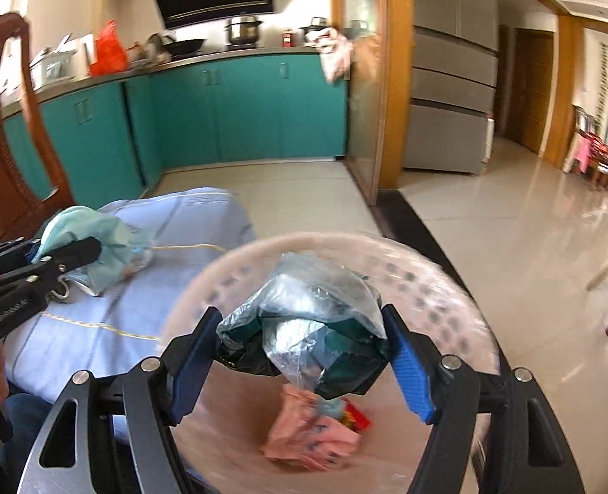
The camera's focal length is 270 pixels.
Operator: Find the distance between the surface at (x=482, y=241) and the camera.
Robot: About 109.9 centimeters.
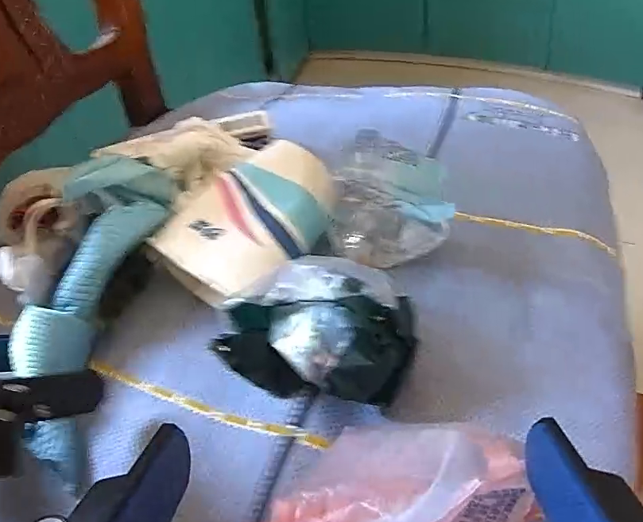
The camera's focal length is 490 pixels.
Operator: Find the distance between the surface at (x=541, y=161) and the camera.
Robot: About 30.0 centimeters.
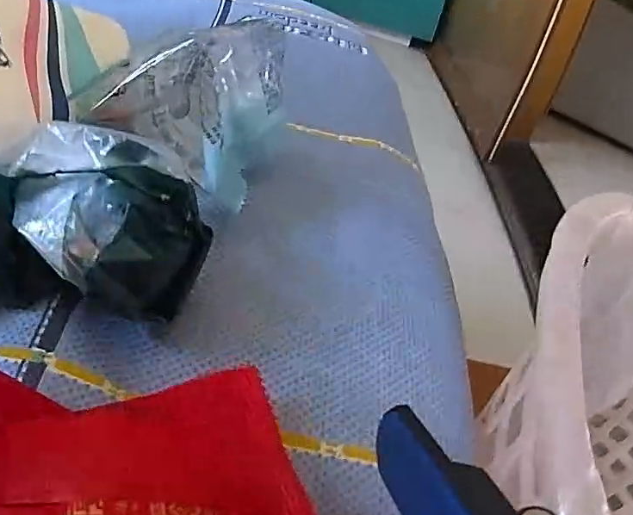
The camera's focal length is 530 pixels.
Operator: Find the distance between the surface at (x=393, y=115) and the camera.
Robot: About 28.8 centimeters.
